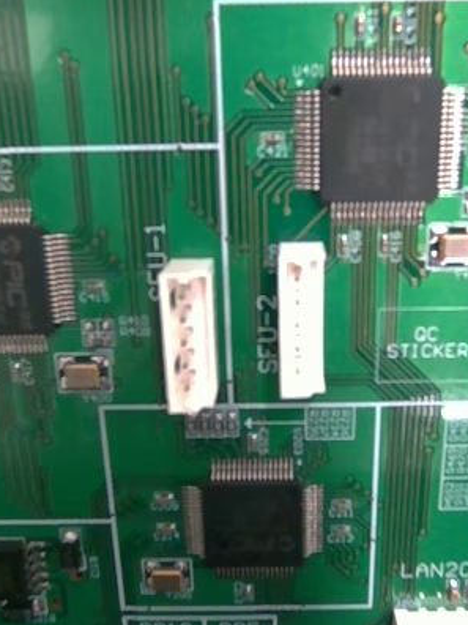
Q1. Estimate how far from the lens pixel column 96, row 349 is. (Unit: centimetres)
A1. 5.7

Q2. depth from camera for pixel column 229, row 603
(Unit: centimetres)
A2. 6.5

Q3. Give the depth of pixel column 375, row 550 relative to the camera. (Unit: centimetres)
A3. 6.1

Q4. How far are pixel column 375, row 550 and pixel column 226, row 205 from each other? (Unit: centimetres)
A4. 3.7

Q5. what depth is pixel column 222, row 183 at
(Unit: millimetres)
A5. 52

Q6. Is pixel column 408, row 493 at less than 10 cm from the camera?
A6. Yep.

